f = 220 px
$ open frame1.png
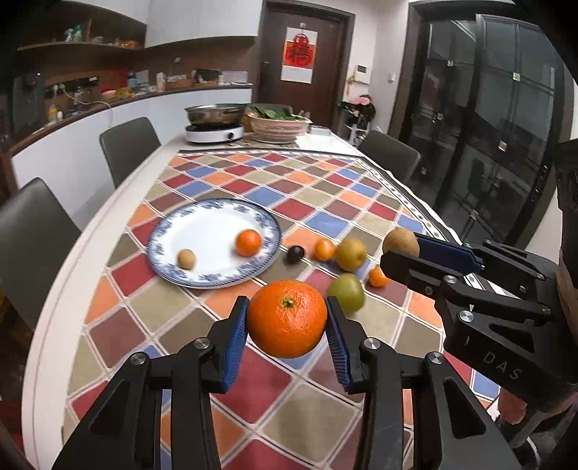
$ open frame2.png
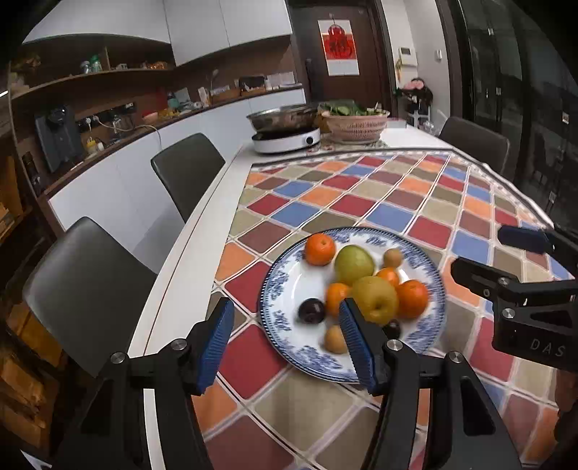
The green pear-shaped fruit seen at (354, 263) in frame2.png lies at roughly 0.23 m from the camera.
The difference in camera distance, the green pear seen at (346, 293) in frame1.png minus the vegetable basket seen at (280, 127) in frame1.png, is -0.50 m.
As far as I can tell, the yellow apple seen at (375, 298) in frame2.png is 0.18 m from the camera.
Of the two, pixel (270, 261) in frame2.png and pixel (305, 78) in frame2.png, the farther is pixel (305, 78) in frame2.png.
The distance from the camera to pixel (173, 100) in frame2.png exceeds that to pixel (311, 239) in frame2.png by 1.34 m.
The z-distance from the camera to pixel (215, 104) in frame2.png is 1.58 m.
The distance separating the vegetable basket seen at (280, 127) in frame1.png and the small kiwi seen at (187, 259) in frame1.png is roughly 0.66 m.
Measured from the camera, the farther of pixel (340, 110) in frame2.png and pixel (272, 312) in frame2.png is pixel (340, 110) in frame2.png.
